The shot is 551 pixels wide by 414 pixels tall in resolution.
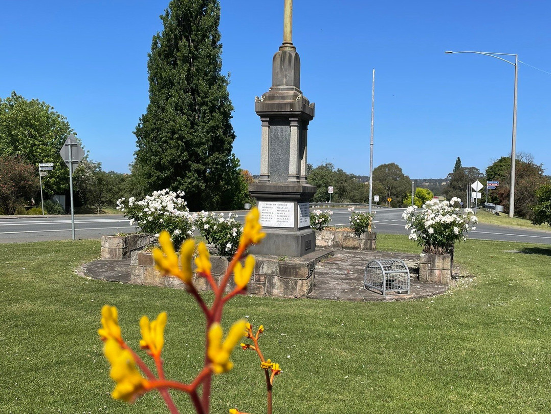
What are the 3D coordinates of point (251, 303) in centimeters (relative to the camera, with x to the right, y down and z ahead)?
(-39, 159, 765)

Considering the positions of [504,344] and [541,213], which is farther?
[541,213]

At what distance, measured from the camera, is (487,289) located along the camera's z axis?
910 cm

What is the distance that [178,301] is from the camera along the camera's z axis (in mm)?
7669

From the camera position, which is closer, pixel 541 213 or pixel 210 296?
pixel 210 296

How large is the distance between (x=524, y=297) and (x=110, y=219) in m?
26.7

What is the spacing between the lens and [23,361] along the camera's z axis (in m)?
4.94

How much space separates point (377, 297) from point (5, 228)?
1864 cm

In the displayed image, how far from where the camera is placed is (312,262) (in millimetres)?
8554

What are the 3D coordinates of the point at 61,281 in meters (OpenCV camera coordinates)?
(-4.19, 1.46, 9.06)

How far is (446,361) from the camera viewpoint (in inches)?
200

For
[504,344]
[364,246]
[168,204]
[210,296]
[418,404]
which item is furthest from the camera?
[364,246]

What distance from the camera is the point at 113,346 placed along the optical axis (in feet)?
2.07

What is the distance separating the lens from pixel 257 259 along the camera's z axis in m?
8.92

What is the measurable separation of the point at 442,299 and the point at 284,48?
701 centimetres

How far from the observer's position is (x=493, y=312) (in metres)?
7.19

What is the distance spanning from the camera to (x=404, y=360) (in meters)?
5.09

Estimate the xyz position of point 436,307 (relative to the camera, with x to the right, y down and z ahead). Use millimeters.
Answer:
(2622, 1627, 7530)

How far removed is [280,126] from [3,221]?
21293 millimetres

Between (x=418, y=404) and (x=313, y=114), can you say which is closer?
(x=418, y=404)

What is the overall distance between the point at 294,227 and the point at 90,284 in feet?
15.4

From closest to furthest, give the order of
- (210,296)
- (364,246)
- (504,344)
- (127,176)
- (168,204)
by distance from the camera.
(504,344)
(210,296)
(168,204)
(364,246)
(127,176)

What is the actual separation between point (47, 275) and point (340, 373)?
23.8 feet
